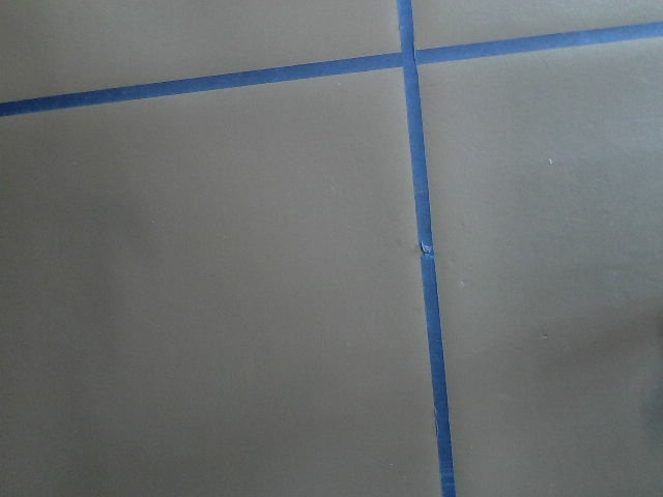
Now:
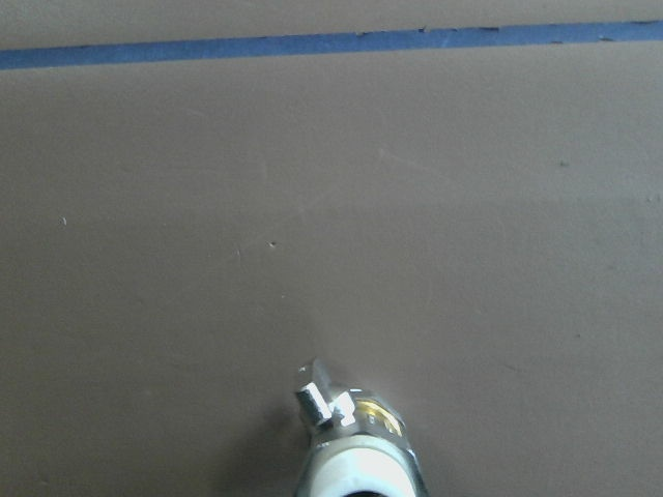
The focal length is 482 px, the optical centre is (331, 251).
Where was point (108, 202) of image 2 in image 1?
[580, 146]
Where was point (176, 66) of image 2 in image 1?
[624, 45]
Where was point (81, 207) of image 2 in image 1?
[561, 151]
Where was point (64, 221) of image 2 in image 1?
[549, 161]
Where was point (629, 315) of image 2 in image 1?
out of view
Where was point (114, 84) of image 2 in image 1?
[579, 61]
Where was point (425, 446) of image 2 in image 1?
out of view
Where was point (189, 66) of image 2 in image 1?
[633, 44]
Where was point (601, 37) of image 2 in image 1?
out of view
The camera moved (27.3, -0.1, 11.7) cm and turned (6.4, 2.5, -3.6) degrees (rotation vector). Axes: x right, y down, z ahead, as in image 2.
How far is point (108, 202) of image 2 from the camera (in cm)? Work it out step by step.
Same point in image 1: (580, 146)
Lens distortion: small
With the camera's turn undone = (580, 146) rotated by (-6.4, -2.5, 3.6) degrees = (554, 217)
Shift in x = 554 − 108 = 446 px
Pixels from centre = 554 − 331 = 223 px
Depth = (focal length × move right − pixels from centre × move ahead) ÷ shift = (482 × 27.3 − 223 × 11.7) ÷ 446 = (13158.6 − 2609.1) ÷ 446 = 10549.5 ÷ 446 = 23.7 cm
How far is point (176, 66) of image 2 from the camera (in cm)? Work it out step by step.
Same point in image 1: (624, 45)
Lens distortion: small
With the camera's turn undone = (624, 45) rotated by (-6.4, -2.5, 3.6) degrees = (596, 127)
Shift in x = 596 − 176 = 420 px
Pixels from centre = 596 − 331 = 265 px
Depth = (focal length × move right − pixels from centre × move ahead) ÷ shift = (482 × 27.3 − 265 × 11.7) ÷ 420 = (13158.6 − 3100.5) ÷ 420 = 10058.1 ÷ 420 = 23.9 cm
